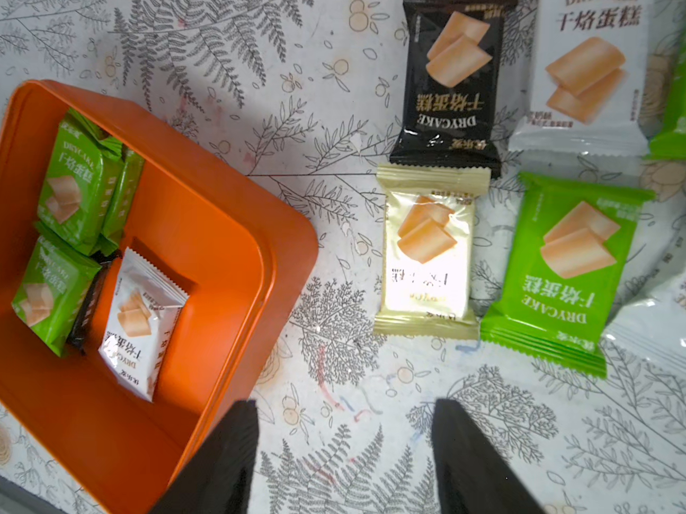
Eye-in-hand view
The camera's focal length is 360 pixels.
The white packet near [150, 299] lies ahead of the gripper tips, along the gripper axis, by 12.0cm.
Relative to where the jaws point in the wrist view, the black packet near [446, 114] is 5.3cm up.
I need to move sideways to line up with the white packet near [150, 299], and the move is 12.7cm left.
The jaws are nearer to one of the orange storage box near [217, 233] and the green packet near [549, 314], namely the green packet.
